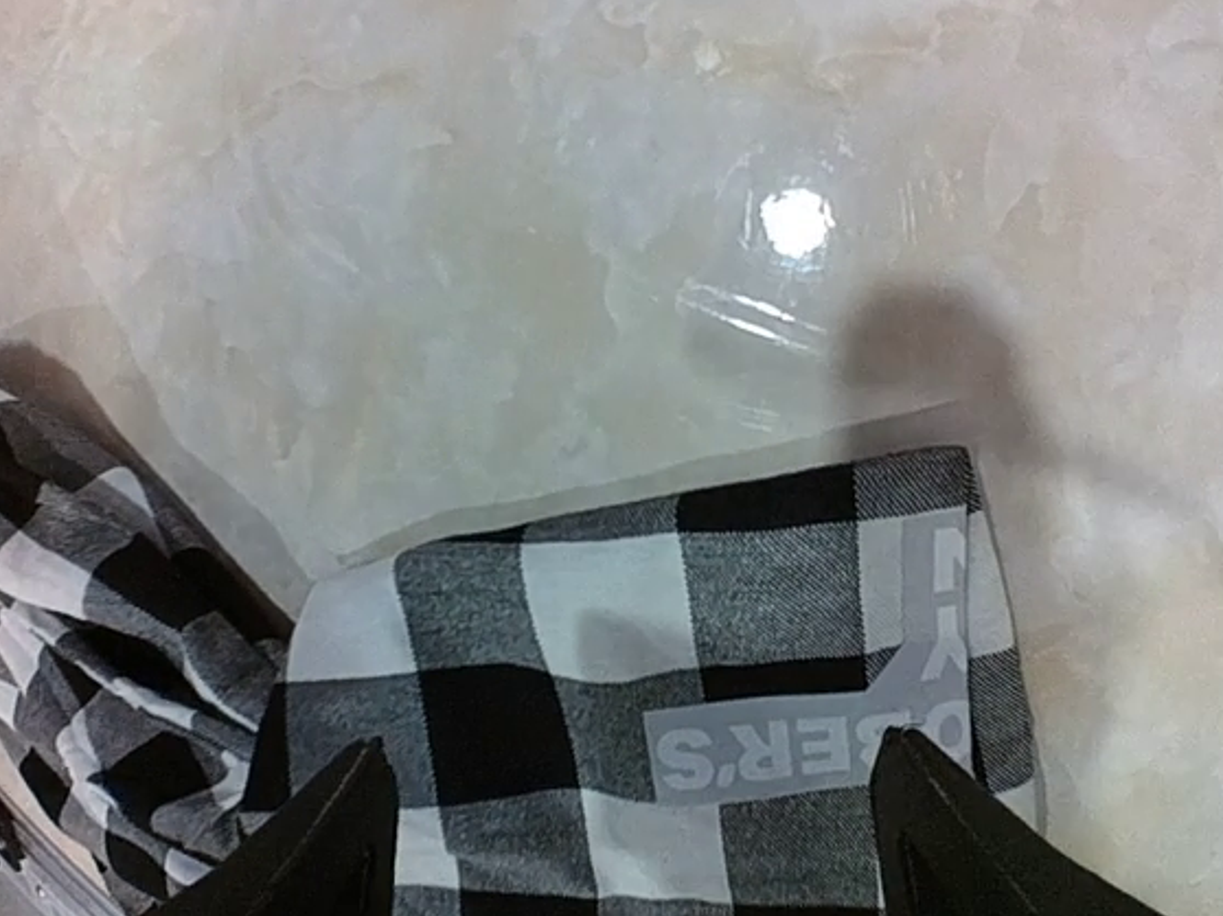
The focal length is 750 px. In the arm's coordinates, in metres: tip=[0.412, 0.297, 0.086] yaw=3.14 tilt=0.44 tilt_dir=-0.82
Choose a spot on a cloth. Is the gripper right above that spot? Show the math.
Cloth: pixel (630, 704)
Where the gripper would land: (728, 603)
Gap right in the picture ≈ -0.023 m
Gap up in the picture ≈ -0.028 m
Picture right, in the arm's axes = (cos(yaw), sin(yaw)) = (cos(3.14), sin(3.14)) = (-1.000, 0.002)
Picture up, in the arm's axes = (-sin(yaw), cos(yaw)) = (-0.002, -1.000)
Move = gap right * picture right + gap up * picture up = -0.023 * (-1.000, 0.002) + (-0.028) * (-0.002, -1.000) = (0.023, 0.028) m
Target = tip + move = (0.412, 0.297) + (0.023, 0.028) = (0.435, 0.325) m
Distance to move = sqrt(0.023^2 + 0.028^2) = 0.036 m
Lined up (within 0.02 m)? 0.036 >= 0.02, so no
